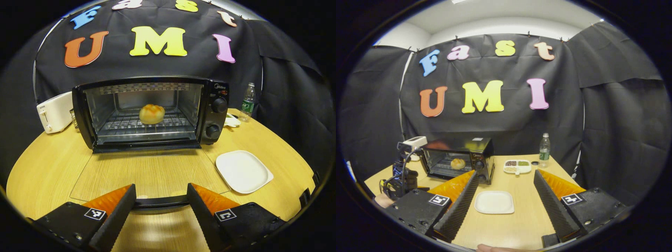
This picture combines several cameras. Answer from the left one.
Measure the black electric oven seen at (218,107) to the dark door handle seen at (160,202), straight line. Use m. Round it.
0.22 m
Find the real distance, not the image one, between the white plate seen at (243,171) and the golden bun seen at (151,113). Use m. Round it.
0.27 m
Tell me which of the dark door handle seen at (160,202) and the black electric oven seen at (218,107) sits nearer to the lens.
The dark door handle
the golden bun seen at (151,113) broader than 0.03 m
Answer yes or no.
Yes
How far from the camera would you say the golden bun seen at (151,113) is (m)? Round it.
0.29 m
